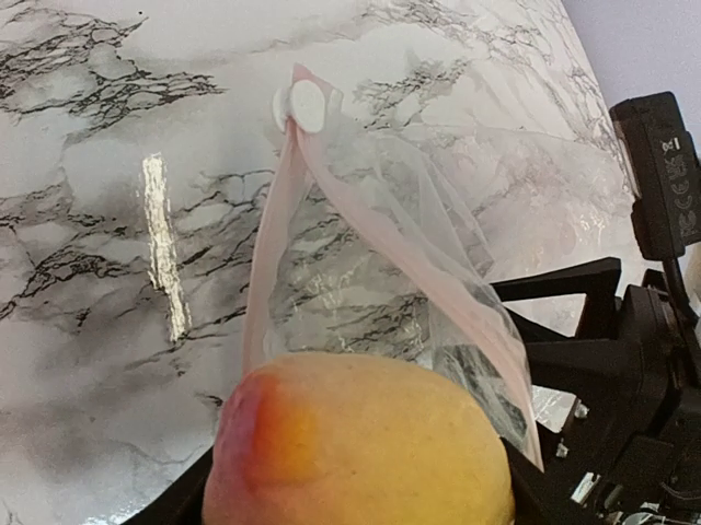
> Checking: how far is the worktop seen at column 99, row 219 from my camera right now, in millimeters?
Approximately 117 mm.
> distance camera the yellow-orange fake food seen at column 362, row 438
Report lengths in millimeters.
Approximately 60 mm.
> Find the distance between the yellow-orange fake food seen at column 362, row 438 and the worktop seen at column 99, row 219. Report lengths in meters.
Approximately 0.125 m.
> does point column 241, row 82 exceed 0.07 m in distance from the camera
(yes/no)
Yes.
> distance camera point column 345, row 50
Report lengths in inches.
Approximately 7.4 in.
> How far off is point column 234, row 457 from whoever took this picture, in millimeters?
Approximately 61 mm.
